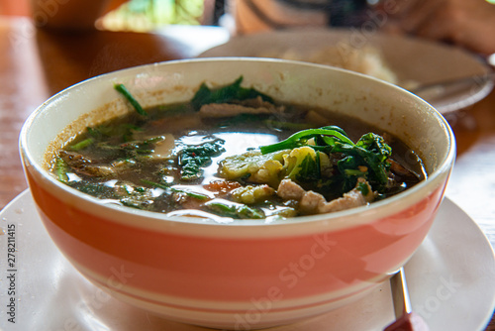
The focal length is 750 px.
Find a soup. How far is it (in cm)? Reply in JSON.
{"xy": [235, 158], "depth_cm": 34.8}
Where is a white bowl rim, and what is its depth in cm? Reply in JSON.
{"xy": [250, 223], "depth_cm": 24.2}
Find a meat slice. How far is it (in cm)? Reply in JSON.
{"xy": [320, 201], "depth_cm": 29.9}
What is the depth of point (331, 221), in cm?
24.1
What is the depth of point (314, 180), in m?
0.320
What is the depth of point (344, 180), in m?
0.318
